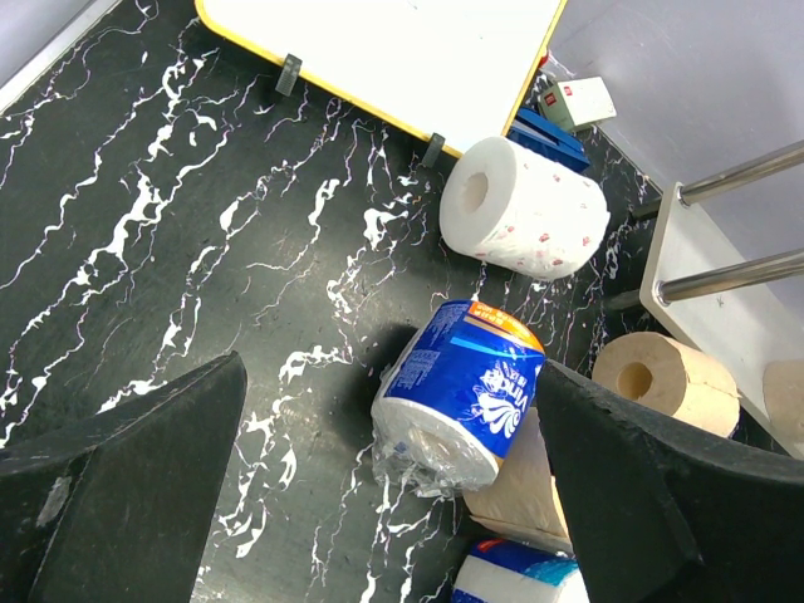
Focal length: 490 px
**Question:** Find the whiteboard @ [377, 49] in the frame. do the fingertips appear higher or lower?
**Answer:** lower

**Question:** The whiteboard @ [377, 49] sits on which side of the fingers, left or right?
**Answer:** left

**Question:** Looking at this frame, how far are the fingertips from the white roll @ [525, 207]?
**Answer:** approx. 298mm

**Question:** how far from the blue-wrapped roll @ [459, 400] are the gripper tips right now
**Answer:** approx. 195mm

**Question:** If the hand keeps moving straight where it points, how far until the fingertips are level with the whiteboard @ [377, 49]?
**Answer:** approx. 353mm

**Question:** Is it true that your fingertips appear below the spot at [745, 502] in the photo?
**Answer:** no

